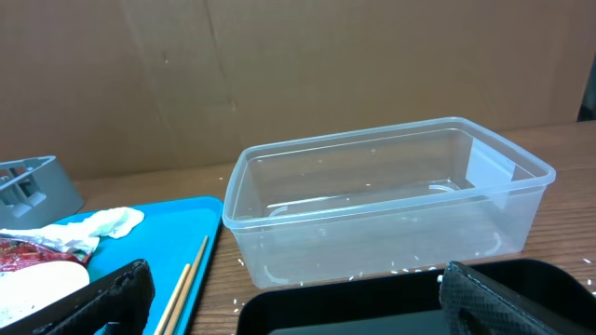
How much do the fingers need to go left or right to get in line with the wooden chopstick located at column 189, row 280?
122 mm left or so.

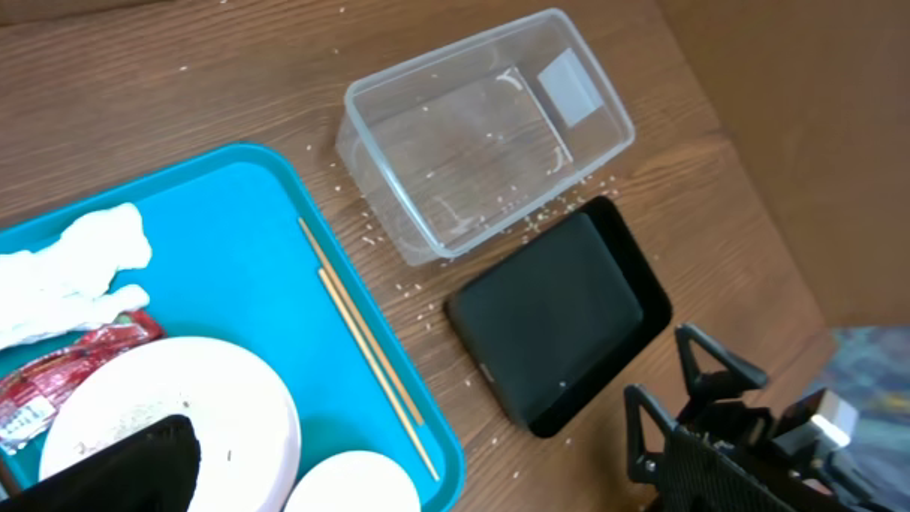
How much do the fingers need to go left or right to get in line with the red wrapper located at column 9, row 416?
308 mm left or so.

